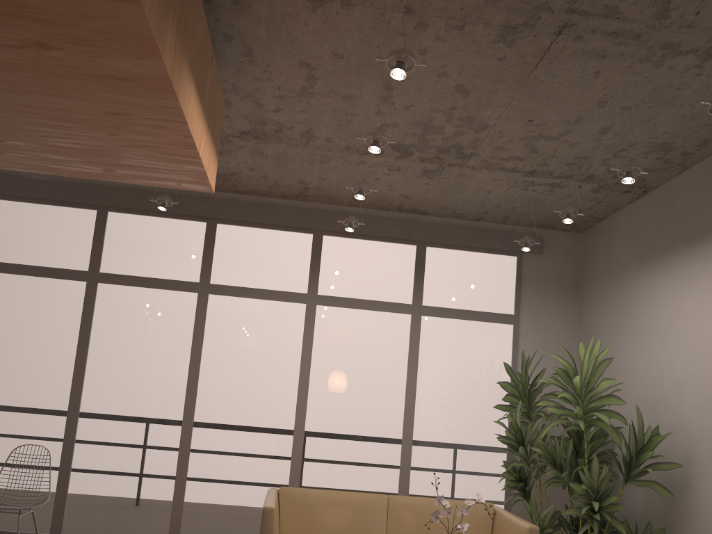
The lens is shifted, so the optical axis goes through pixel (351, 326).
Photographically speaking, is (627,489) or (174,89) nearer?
(174,89)

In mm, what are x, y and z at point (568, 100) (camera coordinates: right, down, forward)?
(1315, -1370, 3719)

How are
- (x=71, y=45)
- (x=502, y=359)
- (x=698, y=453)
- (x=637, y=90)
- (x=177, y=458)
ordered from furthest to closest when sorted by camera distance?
(x=502, y=359)
(x=177, y=458)
(x=698, y=453)
(x=637, y=90)
(x=71, y=45)

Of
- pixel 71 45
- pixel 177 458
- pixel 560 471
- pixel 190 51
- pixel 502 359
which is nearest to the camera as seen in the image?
pixel 71 45

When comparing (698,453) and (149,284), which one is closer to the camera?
(698,453)

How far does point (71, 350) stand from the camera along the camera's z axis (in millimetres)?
5603

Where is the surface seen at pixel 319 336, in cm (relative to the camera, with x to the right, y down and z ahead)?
(-30, 10, 583)

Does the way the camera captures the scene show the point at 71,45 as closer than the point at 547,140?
Yes

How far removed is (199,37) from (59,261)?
3.61 meters

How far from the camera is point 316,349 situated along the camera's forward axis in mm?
5810

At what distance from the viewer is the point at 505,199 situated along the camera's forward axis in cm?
547

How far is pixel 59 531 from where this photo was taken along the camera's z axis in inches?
212

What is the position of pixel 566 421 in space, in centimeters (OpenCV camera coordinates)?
(155, 69, 443)

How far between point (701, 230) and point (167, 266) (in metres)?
4.44

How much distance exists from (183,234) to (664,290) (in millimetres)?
4185

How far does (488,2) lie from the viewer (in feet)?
9.55

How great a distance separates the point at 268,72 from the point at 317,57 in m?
0.37

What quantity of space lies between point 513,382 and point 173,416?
3.22 m

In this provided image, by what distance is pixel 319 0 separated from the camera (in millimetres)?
3001

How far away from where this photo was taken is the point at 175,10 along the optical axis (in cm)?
231

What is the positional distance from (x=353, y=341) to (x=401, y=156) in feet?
6.14

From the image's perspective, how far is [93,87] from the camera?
246 centimetres

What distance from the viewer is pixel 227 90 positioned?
3.96 m
